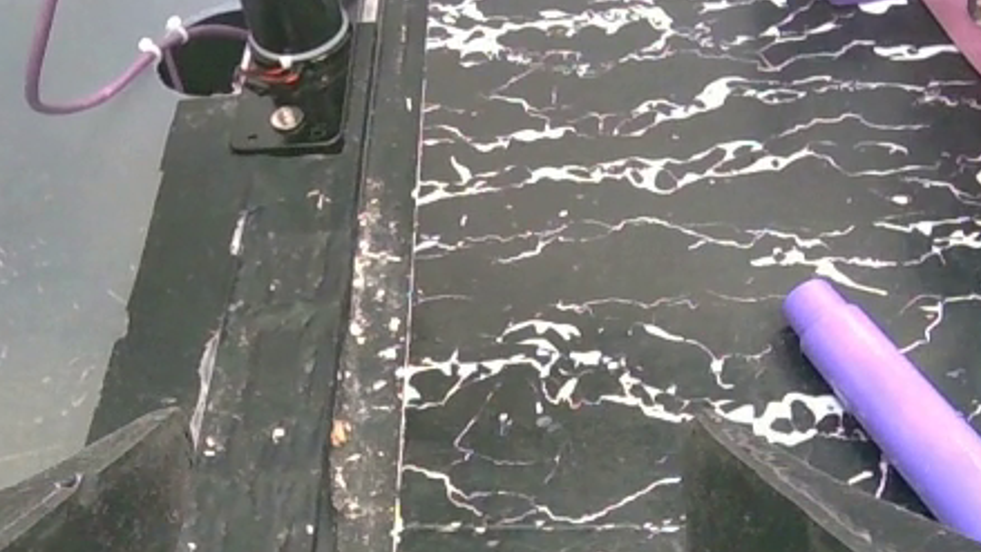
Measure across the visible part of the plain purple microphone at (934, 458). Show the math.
Real span ~ 3.2 cm
Endpoints: (910, 482), (968, 427)
Apparent span = sqrt((968 - 910)**2 + (482 - 427)**2) = 80 px
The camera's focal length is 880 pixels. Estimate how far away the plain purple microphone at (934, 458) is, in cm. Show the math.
Distance = focal length * real span / apparent span = 880 * 3.2 / 80 = 35.2 cm
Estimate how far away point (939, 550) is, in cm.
8.6
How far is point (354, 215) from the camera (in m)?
0.501
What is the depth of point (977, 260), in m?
0.430
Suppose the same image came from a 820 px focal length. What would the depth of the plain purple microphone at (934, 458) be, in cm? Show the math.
Distance = focal length * real span / apparent span = 820 * 3.2 / 80 = 32.8 cm
